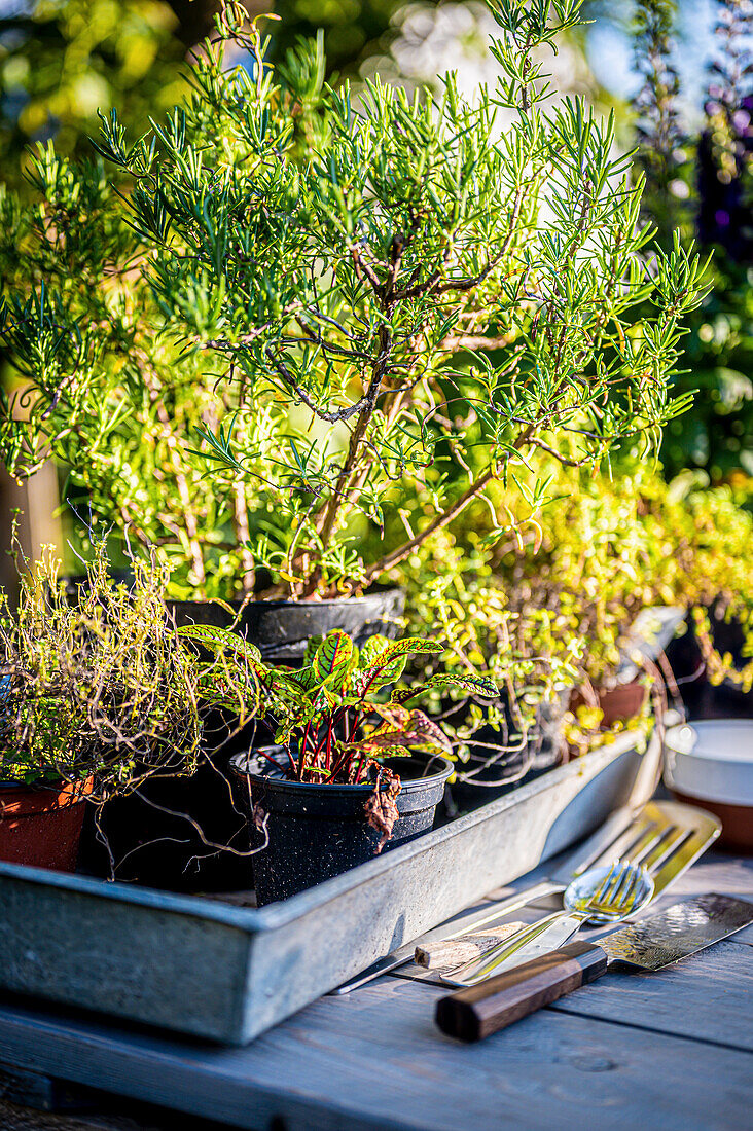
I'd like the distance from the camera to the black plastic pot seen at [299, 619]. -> 82.9 centimetres
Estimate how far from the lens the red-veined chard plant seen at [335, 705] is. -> 76.3 centimetres
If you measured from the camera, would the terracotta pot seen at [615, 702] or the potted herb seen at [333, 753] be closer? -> the potted herb
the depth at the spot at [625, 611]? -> 102.2 centimetres
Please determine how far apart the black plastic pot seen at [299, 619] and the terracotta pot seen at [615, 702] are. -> 35.2 centimetres
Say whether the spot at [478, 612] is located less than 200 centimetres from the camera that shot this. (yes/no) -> yes
